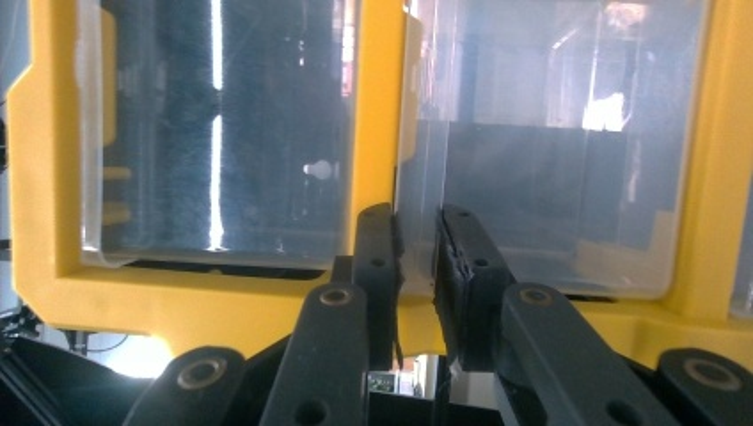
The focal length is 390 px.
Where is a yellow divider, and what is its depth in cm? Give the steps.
Pixel: (377, 114)
Opposite edges: (355, 125), (398, 128)
Size in the image = √((398 − 355)² + (128 − 125)²) = 43 px
Real size ≈ 1.0 cm
Distance = focal length × real size ÷ size in the image = 390 × 1.0 ÷ 43 = 9.1 cm
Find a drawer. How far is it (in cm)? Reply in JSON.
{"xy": [542, 160], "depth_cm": 9.5}
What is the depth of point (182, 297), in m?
0.096
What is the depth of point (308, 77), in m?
0.100
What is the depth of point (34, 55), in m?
0.107
